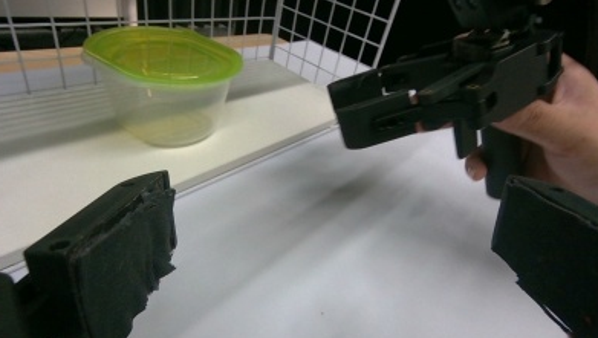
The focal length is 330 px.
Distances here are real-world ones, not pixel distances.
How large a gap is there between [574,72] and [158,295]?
26.8 cm

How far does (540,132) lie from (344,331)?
160mm

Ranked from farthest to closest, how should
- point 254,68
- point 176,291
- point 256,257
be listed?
point 254,68, point 256,257, point 176,291

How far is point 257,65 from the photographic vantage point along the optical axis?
0.444m

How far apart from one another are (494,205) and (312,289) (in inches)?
9.01

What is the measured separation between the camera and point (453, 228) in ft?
0.932

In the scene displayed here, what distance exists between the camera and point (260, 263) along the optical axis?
8.29 inches

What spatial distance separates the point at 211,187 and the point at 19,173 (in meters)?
0.118

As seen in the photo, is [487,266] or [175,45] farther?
[175,45]

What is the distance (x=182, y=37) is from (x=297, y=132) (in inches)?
5.18

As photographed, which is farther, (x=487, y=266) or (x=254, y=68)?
(x=254, y=68)

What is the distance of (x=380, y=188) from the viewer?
307 millimetres

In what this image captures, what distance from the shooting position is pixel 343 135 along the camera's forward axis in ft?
0.605

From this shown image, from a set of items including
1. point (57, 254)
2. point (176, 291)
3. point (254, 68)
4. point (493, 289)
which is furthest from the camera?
point (254, 68)

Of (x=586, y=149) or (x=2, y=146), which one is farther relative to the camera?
(x=2, y=146)

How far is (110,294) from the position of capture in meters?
0.065

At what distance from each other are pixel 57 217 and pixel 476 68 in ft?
0.815

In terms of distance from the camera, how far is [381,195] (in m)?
0.300

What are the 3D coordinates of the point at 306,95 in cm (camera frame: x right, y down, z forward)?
(0.9, -8.8, 40.0)

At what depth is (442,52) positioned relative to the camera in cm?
23.7

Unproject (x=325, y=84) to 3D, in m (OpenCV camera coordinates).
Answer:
(0.037, -0.119, 0.473)

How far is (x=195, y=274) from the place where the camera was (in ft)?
0.635

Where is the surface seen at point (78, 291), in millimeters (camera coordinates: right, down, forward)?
(-38, 21, 57)
